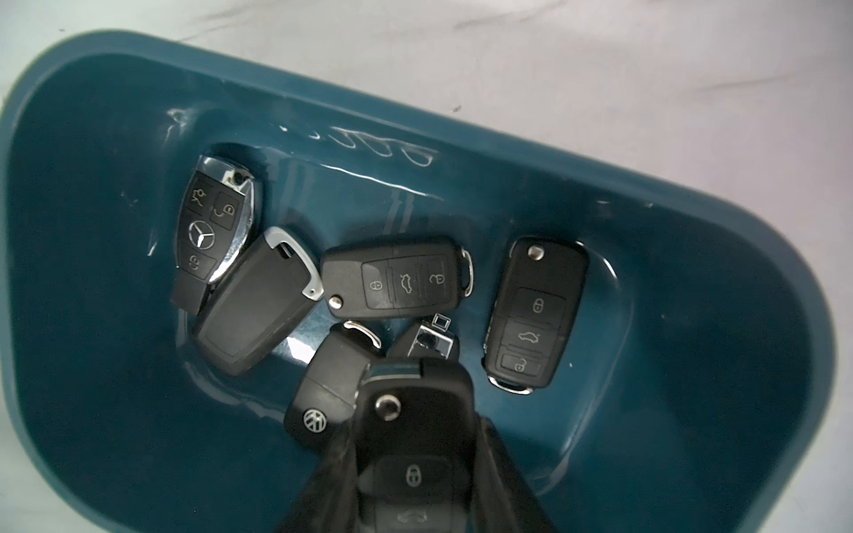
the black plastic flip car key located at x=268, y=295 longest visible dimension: 7.2 centimeters
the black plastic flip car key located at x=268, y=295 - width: 3.8 centimeters
